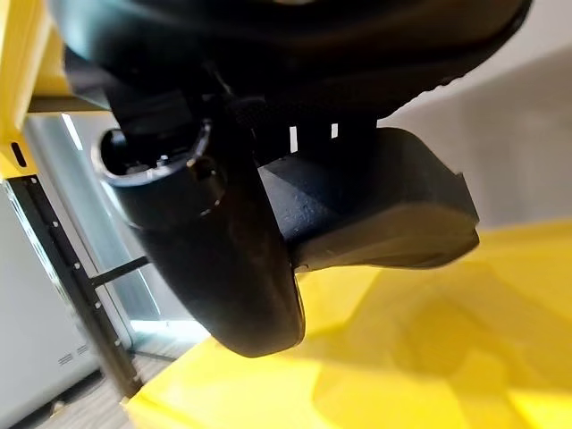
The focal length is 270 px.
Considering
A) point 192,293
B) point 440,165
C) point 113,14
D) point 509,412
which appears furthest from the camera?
point 509,412

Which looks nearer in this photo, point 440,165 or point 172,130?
point 172,130

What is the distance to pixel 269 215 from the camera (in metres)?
0.065

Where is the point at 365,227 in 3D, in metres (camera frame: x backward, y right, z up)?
(-0.075, 0.022, -0.001)

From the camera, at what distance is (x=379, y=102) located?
6.0cm

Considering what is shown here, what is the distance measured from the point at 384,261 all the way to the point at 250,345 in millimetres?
52

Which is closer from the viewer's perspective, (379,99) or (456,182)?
(379,99)

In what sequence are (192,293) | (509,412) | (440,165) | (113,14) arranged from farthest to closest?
(509,412), (440,165), (192,293), (113,14)

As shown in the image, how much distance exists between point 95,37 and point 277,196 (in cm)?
5.4

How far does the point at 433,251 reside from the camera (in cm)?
9.8

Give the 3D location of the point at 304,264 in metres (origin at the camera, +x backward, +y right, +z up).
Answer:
(-0.078, 0.006, -0.012)

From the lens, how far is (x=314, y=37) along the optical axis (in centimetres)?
4.3

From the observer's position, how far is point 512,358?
0.540 ft

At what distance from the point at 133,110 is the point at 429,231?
0.085m

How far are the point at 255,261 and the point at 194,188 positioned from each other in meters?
0.022

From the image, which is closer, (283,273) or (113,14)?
(113,14)

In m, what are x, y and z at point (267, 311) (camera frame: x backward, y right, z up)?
(-0.072, -0.005, -0.024)

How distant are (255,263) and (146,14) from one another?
0.157ft

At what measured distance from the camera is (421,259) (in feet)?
0.329

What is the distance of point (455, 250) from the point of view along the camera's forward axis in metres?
0.104

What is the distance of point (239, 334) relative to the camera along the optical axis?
0.077 m

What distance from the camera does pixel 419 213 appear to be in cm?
7.8

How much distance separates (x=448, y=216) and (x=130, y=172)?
0.292 ft
